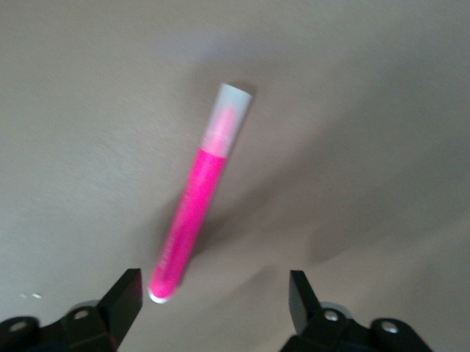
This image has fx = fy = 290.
Give me a length estimate for the magenta pen seen at (232,102). In cm, please. Return JSON.
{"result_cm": 12.7}
distance from camera to the magenta pen seen at (232,102)? In cm, please. Return JSON.
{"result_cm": 14.2}
Looking at the magenta pen seen at (232,102), how wide is it? In cm, please. Return JSON.
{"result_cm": 1.5}
